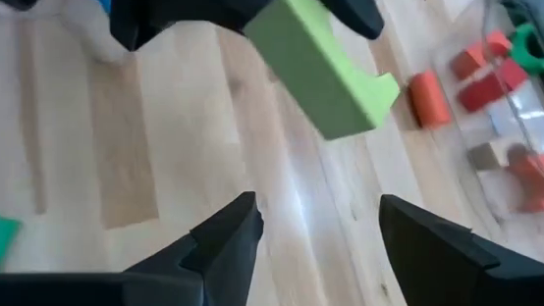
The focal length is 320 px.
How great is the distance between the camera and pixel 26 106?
0.31 metres

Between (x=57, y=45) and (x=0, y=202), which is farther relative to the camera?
(x=57, y=45)

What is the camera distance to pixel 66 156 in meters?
0.30

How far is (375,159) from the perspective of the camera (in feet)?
1.11

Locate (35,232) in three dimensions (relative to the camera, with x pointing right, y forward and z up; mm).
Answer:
(-199, 281, -68)

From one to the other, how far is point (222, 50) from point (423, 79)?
22.3 centimetres

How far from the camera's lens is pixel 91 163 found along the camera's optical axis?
11.89 inches

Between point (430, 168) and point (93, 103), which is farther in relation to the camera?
point (430, 168)

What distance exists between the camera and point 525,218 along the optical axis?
13.36 inches

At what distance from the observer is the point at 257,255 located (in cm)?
29.7

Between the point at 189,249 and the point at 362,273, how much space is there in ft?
0.90

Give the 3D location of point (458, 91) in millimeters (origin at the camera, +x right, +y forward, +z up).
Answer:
(227, 374, 75)

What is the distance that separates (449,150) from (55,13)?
445 mm

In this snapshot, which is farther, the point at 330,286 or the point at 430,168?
the point at 430,168

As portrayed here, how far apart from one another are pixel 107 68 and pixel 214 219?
0.30m

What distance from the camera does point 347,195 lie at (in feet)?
1.06

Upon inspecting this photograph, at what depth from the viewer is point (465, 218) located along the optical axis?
0.33 meters
